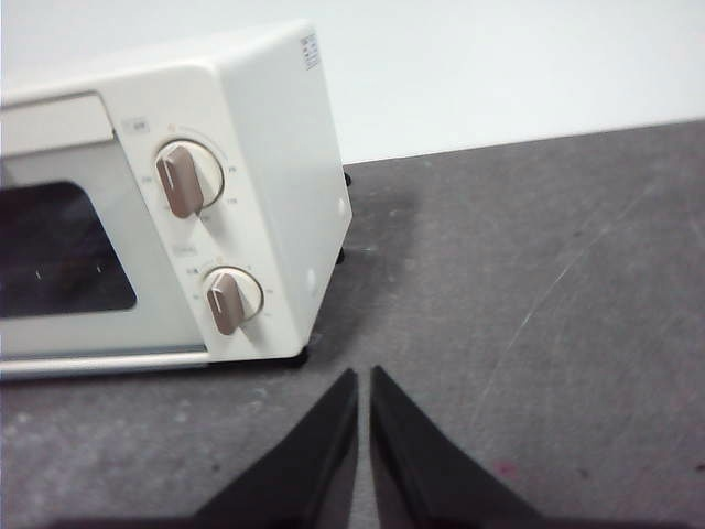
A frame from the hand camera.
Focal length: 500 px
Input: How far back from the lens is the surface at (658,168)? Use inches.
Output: about 21.0 in
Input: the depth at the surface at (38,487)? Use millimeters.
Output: about 295 mm
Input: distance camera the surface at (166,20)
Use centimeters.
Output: about 66.0 cm
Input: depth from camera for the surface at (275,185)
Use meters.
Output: about 0.287 m
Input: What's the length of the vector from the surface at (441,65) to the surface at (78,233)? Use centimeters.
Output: about 50.8 cm
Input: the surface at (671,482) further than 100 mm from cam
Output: yes
